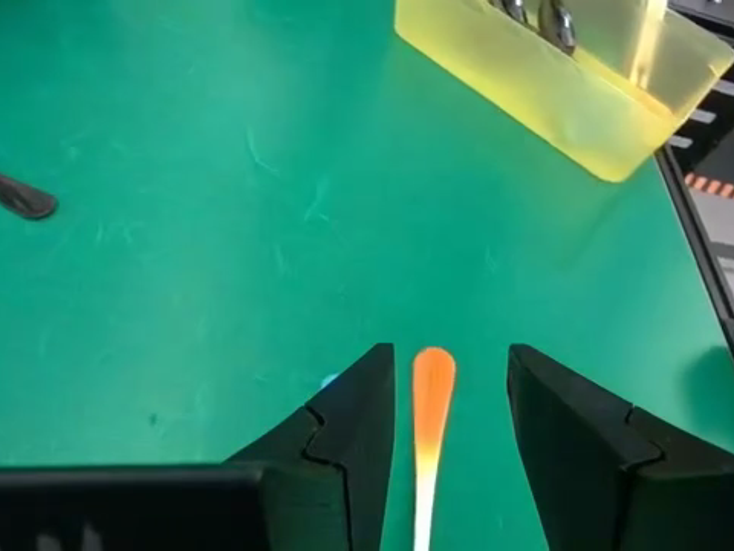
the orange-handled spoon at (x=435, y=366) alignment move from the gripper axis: right by 0.1in / down by 2.9in
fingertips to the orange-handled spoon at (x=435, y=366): 5.8in
